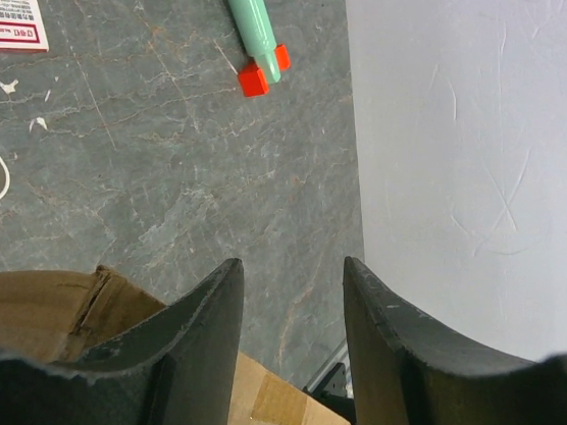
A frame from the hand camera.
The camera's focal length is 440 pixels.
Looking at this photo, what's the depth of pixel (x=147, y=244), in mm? Its depth is about 335 mm.
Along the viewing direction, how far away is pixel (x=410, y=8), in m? The camera is 0.728 m from pixel (x=410, y=8).
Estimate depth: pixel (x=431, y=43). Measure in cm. The depth is 72.1 cm.
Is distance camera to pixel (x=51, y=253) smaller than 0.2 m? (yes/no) No.
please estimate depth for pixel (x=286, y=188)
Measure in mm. I'd estimate 536 mm.
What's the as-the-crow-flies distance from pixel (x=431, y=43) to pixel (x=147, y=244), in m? Just about 0.603 m.
